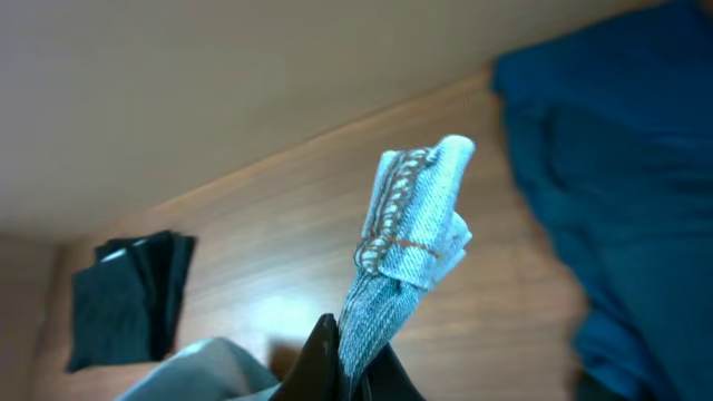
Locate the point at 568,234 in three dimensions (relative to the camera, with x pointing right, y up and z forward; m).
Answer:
(0.249, -0.041, 0.415)

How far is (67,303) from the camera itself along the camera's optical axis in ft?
2.854

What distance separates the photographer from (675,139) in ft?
1.322

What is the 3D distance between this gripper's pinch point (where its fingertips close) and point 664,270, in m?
0.398

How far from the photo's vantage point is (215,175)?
0.765 metres

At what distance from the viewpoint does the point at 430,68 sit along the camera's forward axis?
56.3cm

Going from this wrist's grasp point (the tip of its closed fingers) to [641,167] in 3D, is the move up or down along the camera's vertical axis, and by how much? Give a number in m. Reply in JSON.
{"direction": "up", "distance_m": 0.071}

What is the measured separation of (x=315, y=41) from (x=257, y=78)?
10.7cm

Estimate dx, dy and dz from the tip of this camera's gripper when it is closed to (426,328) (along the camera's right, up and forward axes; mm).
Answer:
(99, -139, 392)

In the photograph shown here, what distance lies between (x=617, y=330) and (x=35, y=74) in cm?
75.5

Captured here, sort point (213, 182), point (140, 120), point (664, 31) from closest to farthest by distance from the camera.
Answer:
point (664, 31), point (140, 120), point (213, 182)

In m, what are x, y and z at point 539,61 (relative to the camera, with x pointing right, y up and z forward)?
(0.264, 0.195, 0.508)

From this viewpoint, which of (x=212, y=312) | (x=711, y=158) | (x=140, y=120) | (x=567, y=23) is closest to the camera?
(x=711, y=158)

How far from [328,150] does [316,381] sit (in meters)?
0.619

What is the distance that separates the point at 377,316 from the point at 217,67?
0.511 meters

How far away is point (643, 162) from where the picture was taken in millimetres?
407

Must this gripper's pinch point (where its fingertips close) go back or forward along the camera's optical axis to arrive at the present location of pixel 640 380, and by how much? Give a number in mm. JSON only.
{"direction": "forward", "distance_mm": 251}

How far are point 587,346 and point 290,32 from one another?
506 mm

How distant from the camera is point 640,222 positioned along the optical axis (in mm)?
379

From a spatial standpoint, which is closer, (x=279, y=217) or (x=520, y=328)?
(x=520, y=328)

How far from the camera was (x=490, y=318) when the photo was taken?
0.457 metres

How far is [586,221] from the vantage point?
1.327 ft

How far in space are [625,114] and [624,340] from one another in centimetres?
25.7

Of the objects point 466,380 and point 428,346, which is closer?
point 466,380

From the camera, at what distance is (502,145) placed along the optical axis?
0.523 metres

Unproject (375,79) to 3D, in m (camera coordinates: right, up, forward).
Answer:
(0.036, 0.189, 0.570)

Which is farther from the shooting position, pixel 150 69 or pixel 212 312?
pixel 212 312
